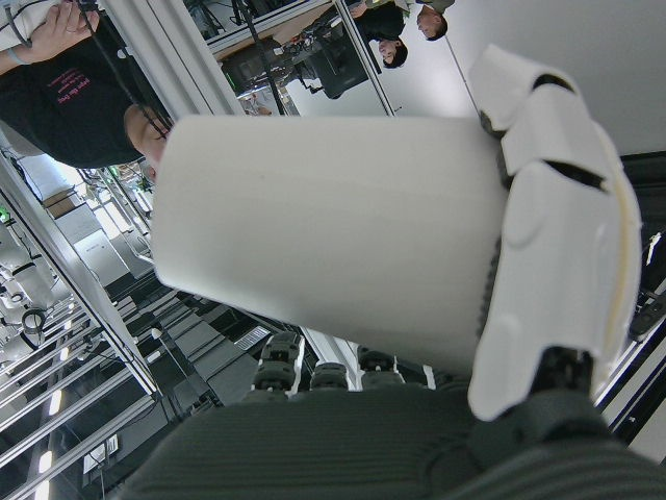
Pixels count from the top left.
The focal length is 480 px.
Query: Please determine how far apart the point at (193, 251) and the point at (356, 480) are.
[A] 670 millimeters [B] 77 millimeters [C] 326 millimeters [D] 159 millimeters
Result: [B]
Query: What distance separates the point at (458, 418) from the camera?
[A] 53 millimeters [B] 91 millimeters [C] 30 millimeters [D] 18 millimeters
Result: [B]
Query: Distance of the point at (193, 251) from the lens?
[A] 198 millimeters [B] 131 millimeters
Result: [B]
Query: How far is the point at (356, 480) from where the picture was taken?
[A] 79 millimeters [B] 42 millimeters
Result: [A]
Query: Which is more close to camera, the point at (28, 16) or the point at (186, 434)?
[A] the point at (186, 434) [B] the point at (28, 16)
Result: [A]
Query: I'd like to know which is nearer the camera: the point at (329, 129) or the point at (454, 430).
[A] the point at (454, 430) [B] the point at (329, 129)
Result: [A]
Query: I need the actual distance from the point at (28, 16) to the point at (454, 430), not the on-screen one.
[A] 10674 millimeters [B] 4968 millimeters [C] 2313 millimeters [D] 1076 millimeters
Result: [D]
